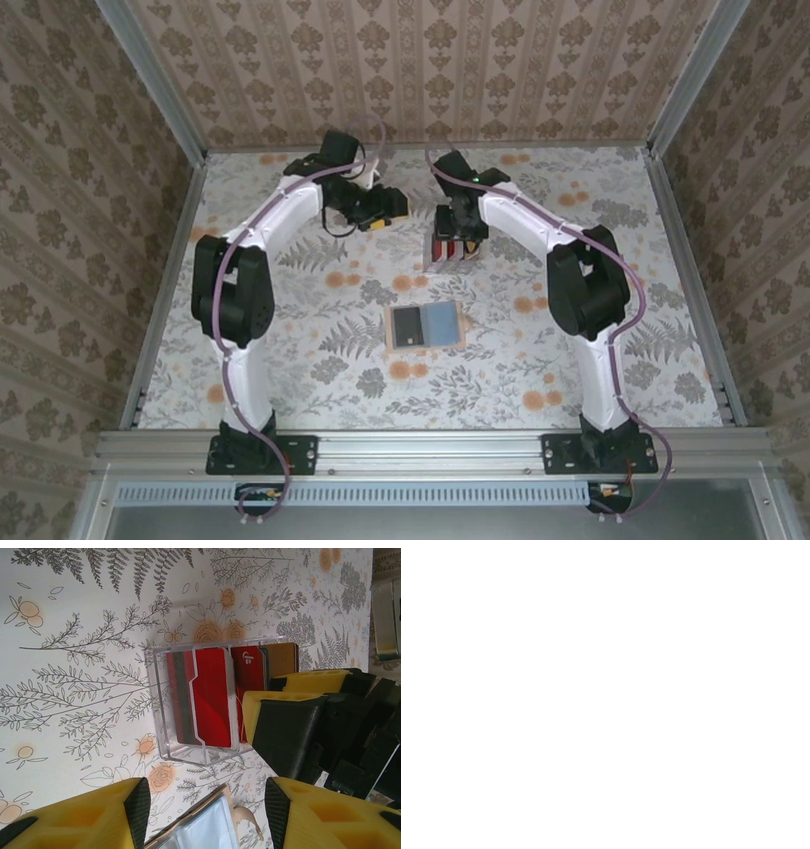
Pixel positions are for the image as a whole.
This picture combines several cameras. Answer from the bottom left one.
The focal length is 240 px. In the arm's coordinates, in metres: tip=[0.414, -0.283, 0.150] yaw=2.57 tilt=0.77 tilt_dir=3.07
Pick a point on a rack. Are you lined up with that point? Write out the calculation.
Rack: pixel (157, 705)
Going straight down, the gripper lands at: (99, 730)
Error right in the picture ≈ 0.051 m
Error up in the picture ≈ 0.015 m
Picture right, in the arm's axes = (cos(yaw), sin(yaw)) = (cos(2.57), sin(2.57)) = (-0.841, 0.541)
Picture up, in the arm's axes = (-sin(yaw), cos(yaw)) = (-0.541, -0.841)
Move = error right × picture right + error up × picture up = 0.051 × (-0.841, 0.541) + 0.015 × (-0.541, -0.841) = (-0.051, 0.015) m
New position = tip + move = (0.414, -0.283) + (-0.051, 0.015) = (0.363, -0.268) m
Length of the move = √((-0.051)² + 0.015²) = 0.053 m
Lined up (within 0.02 m)? 0.053 ≥ 0.02, so no
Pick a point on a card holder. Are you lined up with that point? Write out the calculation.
Card holder: pixel (200, 833)
Going straight down, the gripper lands at: (99, 730)
Error right in the picture ≈ 0.101 m
Error up in the picture ≈ -0.135 m
Picture right, in the arm's axes = (cos(yaw), sin(yaw)) = (cos(2.57), sin(2.57)) = (-0.841, 0.541)
Picture up, in the arm's axes = (-sin(yaw), cos(yaw)) = (-0.541, -0.841)
Move = error right × picture right + error up × picture up = 0.101 × (-0.841, 0.541) + (-0.135) × (-0.541, -0.841) = (-0.012, 0.168) m
New position = tip + move = (0.414, -0.283) + (-0.012, 0.168) = (0.402, -0.115) m
Length of the move = √((-0.012)² + 0.168²) = 0.168 m
Lined up (within 0.02 m)? 0.168 ≥ 0.02, so no
